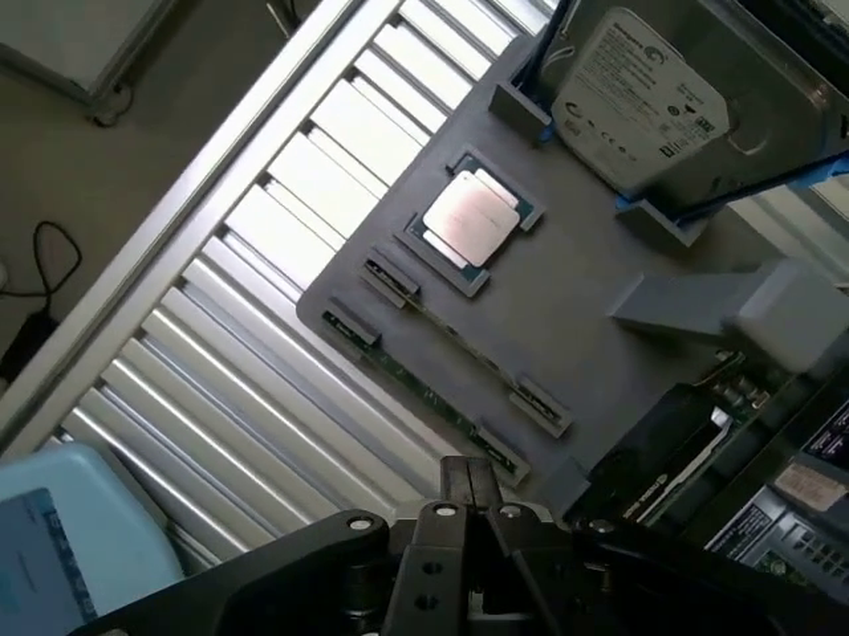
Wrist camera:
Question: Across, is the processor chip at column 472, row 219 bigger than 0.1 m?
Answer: No

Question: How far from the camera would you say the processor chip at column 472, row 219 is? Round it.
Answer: Approximately 0.28 m.

